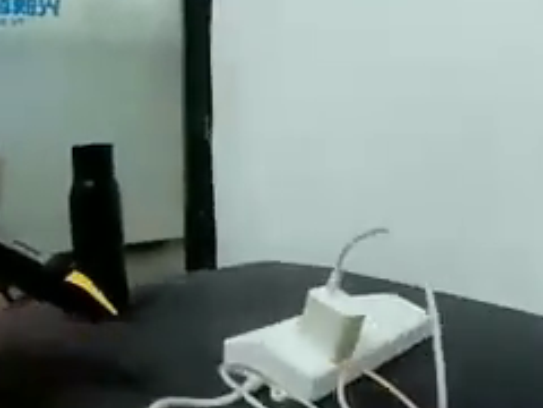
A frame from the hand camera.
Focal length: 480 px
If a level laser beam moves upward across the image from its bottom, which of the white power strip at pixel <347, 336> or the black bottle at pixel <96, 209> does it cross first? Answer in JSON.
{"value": "the white power strip"}

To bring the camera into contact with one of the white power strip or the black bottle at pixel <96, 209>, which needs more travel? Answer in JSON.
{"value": "the black bottle"}

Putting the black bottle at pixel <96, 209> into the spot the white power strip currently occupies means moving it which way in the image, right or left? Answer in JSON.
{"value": "right"}

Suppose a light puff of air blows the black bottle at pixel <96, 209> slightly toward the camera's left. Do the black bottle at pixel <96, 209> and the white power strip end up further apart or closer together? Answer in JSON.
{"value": "further apart"}

